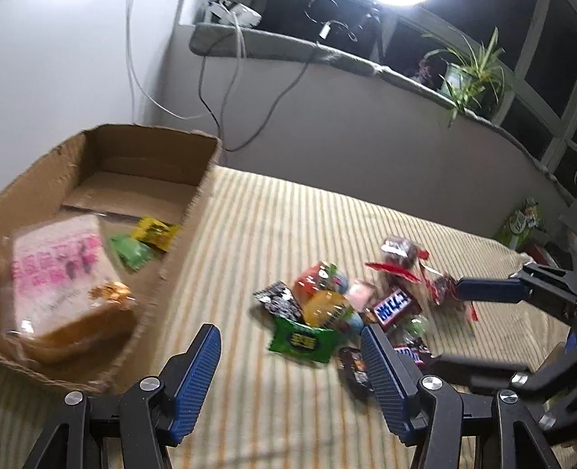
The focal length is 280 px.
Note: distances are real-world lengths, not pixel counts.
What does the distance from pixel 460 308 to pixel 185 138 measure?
1.119ft

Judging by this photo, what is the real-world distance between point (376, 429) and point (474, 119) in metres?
0.784

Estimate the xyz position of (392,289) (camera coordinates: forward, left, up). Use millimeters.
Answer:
(238, -95, -49)

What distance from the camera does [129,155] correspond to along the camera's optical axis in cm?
27.6

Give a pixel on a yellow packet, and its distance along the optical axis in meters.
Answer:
[154, 230], 0.220 meters

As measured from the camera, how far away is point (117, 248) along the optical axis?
199mm

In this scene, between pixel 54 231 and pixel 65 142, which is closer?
pixel 54 231

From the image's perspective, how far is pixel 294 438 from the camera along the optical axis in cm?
13.2

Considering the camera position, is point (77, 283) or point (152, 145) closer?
point (77, 283)

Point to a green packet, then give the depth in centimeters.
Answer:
[131,253], 19.8 centimeters

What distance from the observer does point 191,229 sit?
0.206 metres

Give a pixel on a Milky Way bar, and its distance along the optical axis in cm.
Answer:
[394,307], 21.5 cm

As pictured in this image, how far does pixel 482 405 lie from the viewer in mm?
58

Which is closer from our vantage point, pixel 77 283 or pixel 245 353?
pixel 77 283

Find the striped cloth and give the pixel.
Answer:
(296, 430)

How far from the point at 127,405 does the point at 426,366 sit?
19.8 cm

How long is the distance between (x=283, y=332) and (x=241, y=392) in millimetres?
50

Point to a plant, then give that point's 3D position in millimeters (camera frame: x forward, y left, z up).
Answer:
(472, 74), at (528, -481, 438)

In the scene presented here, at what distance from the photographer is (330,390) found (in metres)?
0.163

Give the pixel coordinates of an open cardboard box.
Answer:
(202, 192)

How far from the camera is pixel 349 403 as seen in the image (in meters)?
0.158

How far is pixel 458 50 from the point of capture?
40.19 inches

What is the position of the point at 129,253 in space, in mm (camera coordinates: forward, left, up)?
(198, 128, -13)
